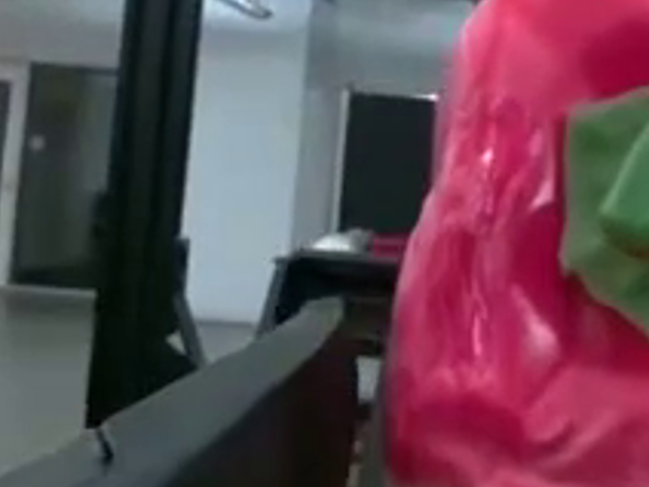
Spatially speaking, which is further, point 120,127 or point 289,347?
point 120,127

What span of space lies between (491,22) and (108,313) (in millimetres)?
554

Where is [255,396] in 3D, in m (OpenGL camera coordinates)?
(-0.005, -0.012, -0.085)

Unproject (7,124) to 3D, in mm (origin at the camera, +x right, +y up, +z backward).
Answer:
(-1500, 599, -5370)

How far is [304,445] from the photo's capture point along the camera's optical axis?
3.66 inches

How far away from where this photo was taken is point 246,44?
16.637 feet

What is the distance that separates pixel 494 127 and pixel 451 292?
1.6 centimetres

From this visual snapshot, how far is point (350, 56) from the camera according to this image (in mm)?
5011

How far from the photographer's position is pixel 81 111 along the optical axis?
5339 mm

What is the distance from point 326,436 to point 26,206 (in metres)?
5.468

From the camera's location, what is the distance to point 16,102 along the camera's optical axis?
536.7 cm

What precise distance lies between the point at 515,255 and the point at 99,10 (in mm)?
5469

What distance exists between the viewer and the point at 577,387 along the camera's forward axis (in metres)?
0.082

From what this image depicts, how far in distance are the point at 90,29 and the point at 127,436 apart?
17.938 feet

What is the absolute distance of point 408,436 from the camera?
89mm

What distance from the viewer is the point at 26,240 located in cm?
537.4

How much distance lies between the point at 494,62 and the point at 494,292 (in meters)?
0.022

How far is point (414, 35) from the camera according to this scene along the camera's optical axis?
16.300 ft

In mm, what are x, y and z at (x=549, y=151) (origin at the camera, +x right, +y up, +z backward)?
(20, 8, -87)
